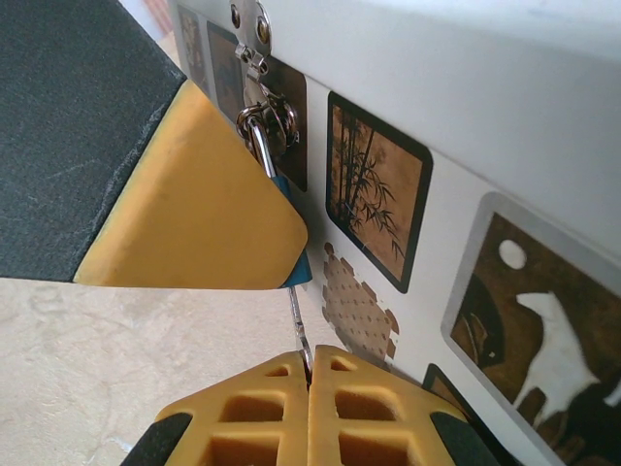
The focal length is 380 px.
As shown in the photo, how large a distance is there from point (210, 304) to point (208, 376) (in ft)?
0.136

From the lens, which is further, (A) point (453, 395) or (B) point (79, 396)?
(B) point (79, 396)

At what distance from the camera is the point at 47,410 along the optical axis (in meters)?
0.210

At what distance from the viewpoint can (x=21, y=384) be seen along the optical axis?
229 millimetres

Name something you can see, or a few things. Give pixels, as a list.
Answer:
- key (300,325)
- padlock (303,270)

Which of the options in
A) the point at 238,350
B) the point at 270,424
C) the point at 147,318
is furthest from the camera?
the point at 147,318

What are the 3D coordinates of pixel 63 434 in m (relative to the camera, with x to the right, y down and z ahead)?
(-0.130, 0.106, 0.197)

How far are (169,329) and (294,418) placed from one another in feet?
0.565

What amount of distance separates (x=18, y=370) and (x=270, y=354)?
0.582 ft

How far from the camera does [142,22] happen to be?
59.7cm

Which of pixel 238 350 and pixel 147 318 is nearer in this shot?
pixel 238 350

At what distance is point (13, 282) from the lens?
303mm

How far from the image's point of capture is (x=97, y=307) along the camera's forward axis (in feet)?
0.815

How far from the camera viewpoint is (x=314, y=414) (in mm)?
63

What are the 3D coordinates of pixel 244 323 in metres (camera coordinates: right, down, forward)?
(-0.036, 0.048, 0.199)

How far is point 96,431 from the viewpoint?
19.0 cm

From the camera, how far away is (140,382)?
0.200m

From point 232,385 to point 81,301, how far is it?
23.3 cm
